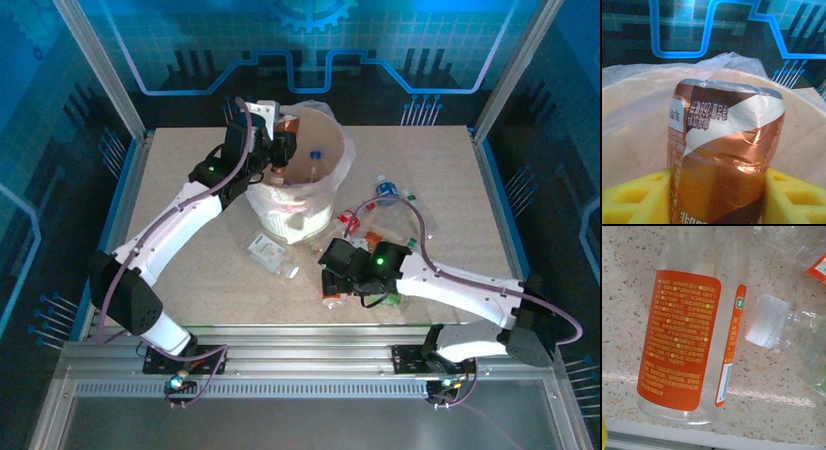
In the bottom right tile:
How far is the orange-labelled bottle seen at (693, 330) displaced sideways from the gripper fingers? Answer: Left 1.3 cm.
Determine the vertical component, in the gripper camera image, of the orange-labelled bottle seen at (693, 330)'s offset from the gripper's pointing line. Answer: Up 0.7 cm.
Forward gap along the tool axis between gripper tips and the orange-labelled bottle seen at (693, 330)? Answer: 5.9 cm.
